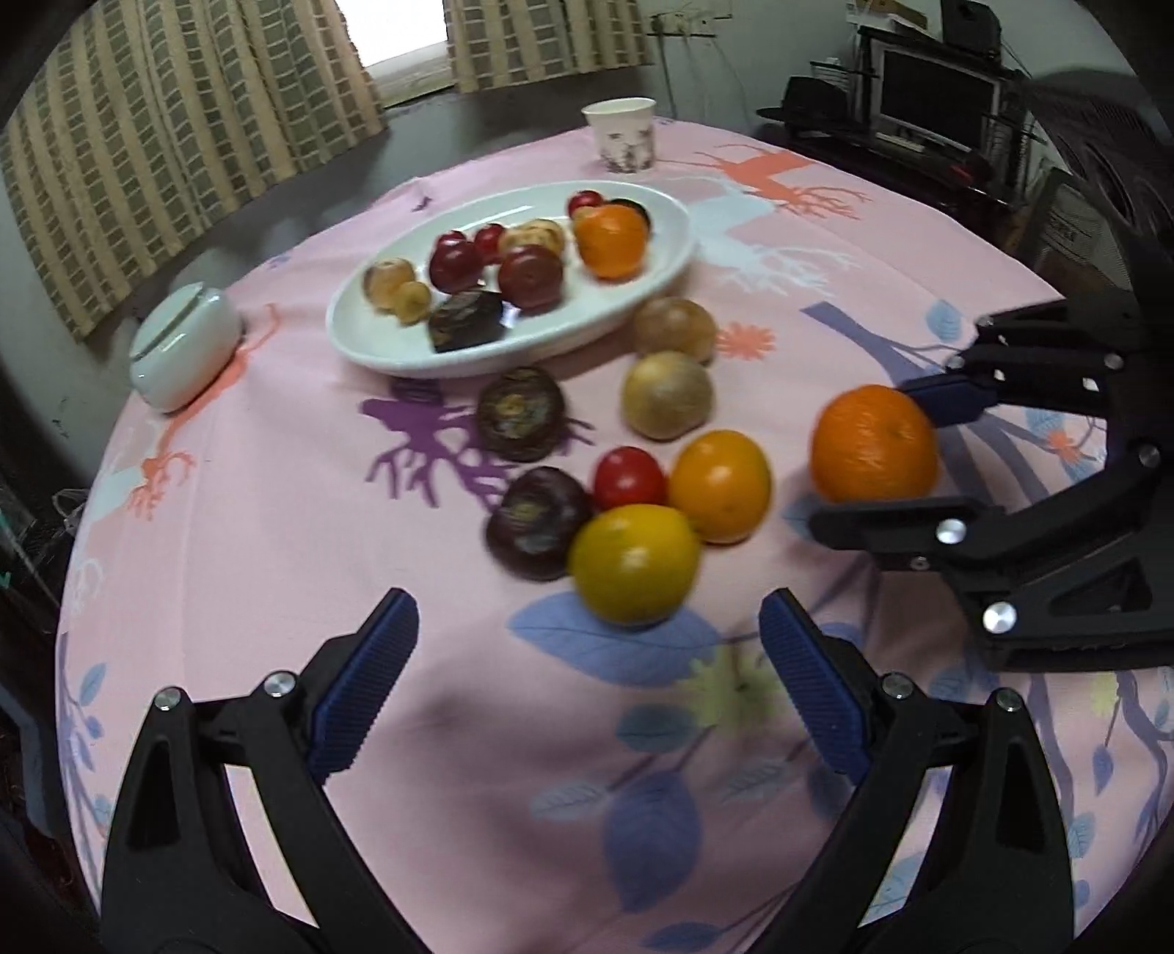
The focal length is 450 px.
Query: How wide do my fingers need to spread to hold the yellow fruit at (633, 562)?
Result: approximately 0.040 metres
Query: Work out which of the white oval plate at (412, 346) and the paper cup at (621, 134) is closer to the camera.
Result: the white oval plate
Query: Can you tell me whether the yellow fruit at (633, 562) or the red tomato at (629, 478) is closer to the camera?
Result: the yellow fruit
